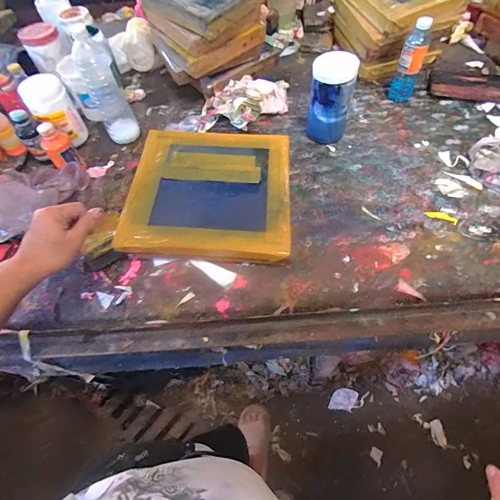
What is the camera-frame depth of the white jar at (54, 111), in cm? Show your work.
Edges: (30, 76), (78, 147)
Physical size across the view ≈ 21.1 cm
Apparent size = √((78 - 30)² + (147 - 76)²) = 86 px
Focal length ≈ 320 px
Distance = focal length × physical size / apparent size = 320 × 21.1 / 86 = 78.5 cm
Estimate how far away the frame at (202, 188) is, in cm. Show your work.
Edges: (121, 213), (291, 213)
Physical size across the view ≈ 36.5 cm
Apparent size = 291 - 121 = 170 px
Distance = focal length × physical size / apparent size = 320 × 36.5 / 170 = 68.7 cm
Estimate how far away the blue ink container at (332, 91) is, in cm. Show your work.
Edges: (339, 50), (320, 144)
Physical size across the view ≈ 22.2 cm
Apparent size = √((339 - 320)² + (144 - 50)²) = 96 px
Distance = focal length × physical size / apparent size = 320 × 22.2 / 96 = 74.0 cm
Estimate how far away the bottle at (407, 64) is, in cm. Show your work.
Edges: (426, 16), (396, 103)
Physical size across the view ≈ 22.8 cm
Apparent size = √((426 - 396)² + (103 - 16)²) = 92 px
Distance = focal length × physical size / apparent size = 320 × 22.8 / 92 = 79.3 cm
